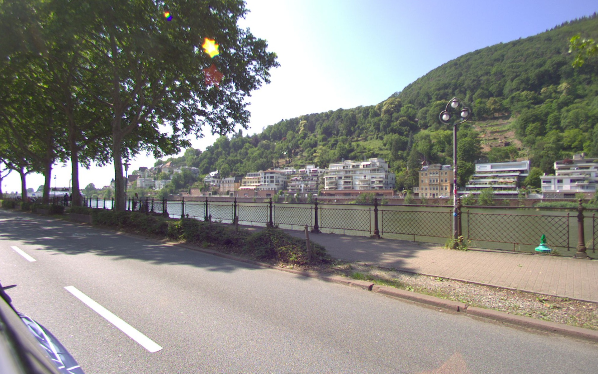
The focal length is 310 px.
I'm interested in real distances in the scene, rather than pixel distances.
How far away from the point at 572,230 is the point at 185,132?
82.0 ft

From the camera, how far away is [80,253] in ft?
26.8

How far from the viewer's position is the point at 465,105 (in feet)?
27.2

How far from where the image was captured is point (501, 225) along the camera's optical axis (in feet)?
25.9

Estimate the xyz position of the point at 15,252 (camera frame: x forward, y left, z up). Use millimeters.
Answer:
(7926, 7117, -1662)

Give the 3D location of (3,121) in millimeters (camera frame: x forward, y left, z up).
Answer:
(33435, 31310, 6722)

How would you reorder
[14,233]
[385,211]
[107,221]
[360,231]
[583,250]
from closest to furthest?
1. [583,250]
2. [385,211]
3. [360,231]
4. [14,233]
5. [107,221]

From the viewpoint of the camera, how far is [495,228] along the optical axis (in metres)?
7.96

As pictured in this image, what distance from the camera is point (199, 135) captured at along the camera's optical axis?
80.8 ft

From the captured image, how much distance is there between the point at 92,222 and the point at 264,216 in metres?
9.82

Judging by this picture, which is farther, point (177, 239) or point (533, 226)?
point (177, 239)

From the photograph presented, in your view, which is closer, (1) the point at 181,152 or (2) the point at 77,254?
(2) the point at 77,254

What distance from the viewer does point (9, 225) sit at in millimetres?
15918

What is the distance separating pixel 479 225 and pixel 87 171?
57694mm

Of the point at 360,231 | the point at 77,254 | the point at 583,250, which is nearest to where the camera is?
the point at 583,250

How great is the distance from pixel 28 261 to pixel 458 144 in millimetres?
10723

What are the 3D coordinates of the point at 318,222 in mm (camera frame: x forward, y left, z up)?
(11794, -904, -1363)

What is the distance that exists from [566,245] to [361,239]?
5.06 metres

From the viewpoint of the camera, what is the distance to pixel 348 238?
10305 millimetres

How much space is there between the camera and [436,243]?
8968 mm

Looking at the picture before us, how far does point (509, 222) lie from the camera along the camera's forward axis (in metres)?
7.77

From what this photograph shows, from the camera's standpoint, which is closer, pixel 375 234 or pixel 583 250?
pixel 583 250

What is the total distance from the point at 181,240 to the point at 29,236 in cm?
604
